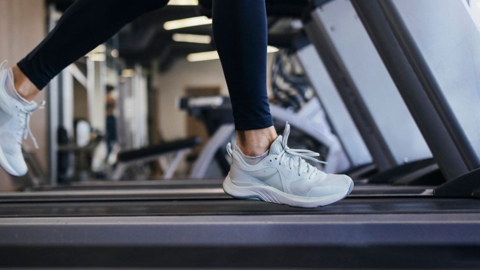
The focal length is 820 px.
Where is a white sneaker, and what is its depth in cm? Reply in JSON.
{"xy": [285, 178], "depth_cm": 166.1}
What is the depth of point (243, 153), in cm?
167.3
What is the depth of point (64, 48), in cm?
177.3
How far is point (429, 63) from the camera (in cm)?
191.3
